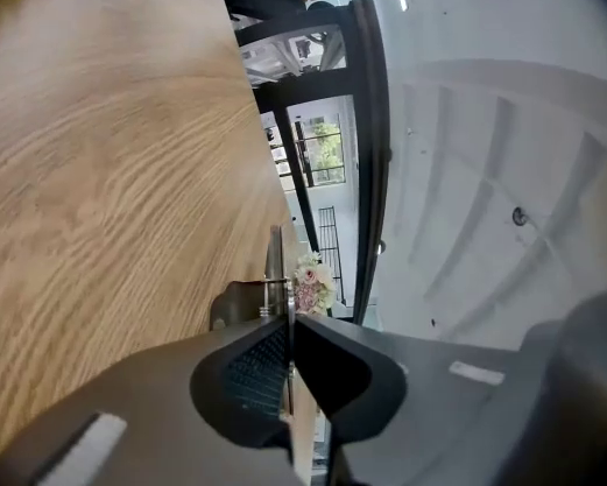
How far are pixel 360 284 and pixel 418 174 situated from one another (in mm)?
5541

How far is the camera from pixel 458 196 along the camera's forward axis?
3.24 m

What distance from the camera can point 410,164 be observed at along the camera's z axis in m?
4.98

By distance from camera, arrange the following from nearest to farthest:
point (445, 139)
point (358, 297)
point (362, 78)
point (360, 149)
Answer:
point (362, 78)
point (360, 149)
point (358, 297)
point (445, 139)

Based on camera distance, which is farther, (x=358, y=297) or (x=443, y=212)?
(x=443, y=212)

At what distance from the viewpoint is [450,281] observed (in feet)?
12.86

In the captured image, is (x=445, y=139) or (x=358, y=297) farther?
(x=445, y=139)

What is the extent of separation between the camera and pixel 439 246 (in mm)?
4312

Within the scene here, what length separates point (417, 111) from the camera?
3677mm

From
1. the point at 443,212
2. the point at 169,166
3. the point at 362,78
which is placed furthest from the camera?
the point at 443,212

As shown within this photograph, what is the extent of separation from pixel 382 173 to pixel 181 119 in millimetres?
467

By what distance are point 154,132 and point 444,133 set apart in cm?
516.0

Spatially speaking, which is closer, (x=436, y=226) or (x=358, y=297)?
(x=358, y=297)

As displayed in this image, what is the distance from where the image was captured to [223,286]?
0.474 feet

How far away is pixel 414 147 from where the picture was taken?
14.692 feet

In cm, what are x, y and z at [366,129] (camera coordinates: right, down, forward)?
(15.3, -26.7, 36.1)

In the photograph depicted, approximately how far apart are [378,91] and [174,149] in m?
0.42

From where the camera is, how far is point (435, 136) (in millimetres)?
3440

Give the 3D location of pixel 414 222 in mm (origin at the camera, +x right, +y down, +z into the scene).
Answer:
(3817, -682, 5513)

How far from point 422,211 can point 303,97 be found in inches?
235.27

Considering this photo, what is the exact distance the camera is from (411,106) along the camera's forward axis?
12.593ft

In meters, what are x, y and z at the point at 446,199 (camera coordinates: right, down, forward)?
(3.631, -1.035, 3.699)

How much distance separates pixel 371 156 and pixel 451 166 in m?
4.60
